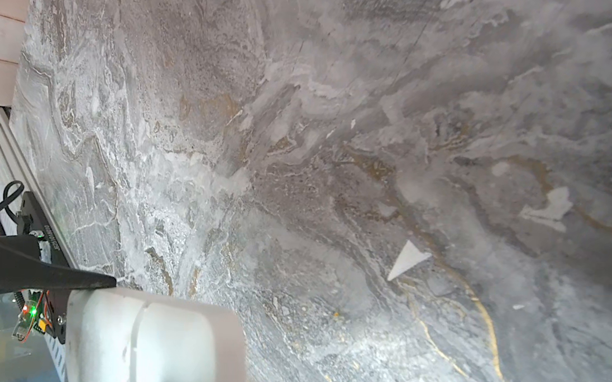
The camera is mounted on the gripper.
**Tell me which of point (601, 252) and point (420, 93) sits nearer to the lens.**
point (601, 252)

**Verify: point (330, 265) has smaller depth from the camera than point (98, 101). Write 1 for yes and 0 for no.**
1

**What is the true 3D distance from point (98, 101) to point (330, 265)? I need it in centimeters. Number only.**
26.9

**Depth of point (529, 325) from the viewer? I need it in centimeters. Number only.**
15.6

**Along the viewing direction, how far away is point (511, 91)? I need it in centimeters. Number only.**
16.0

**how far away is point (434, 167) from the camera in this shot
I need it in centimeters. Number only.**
17.2

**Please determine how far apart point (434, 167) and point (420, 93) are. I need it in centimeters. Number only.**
2.9

